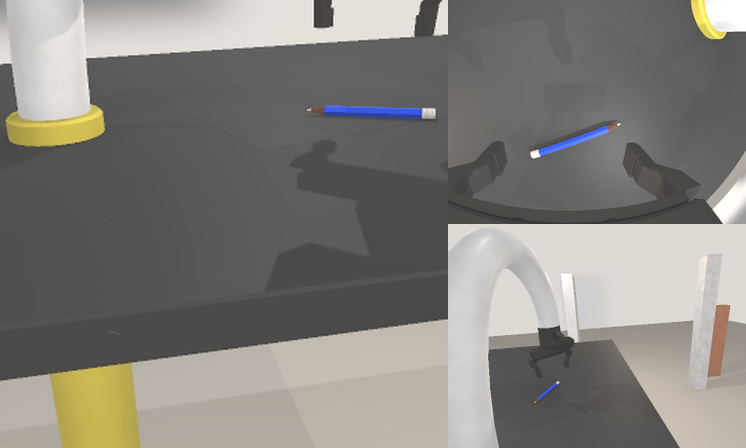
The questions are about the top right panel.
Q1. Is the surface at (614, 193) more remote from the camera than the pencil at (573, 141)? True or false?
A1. True.

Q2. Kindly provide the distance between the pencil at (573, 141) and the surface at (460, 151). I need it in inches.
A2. 7.1

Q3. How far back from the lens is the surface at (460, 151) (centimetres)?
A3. 16.4

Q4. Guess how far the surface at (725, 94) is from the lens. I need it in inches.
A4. 9.7

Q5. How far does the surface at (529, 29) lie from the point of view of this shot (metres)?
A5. 0.141

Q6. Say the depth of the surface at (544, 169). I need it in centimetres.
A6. 20.2

